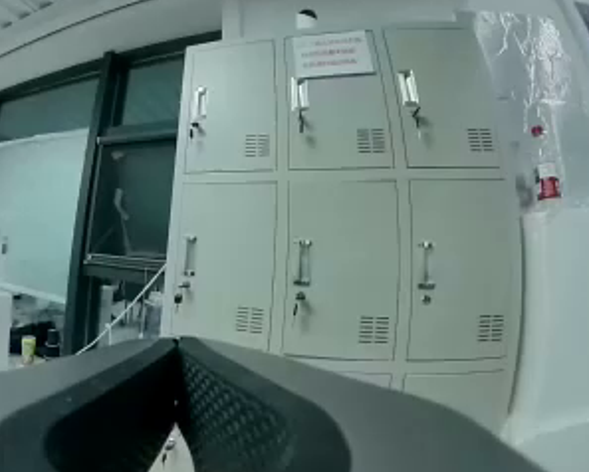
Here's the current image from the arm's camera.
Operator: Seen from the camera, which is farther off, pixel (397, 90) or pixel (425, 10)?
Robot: Pixel (425, 10).
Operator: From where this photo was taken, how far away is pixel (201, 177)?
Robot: Approx. 0.76 meters.
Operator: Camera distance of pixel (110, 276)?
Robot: Approx. 1.45 meters.
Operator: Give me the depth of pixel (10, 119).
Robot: Approx. 1.74 meters.
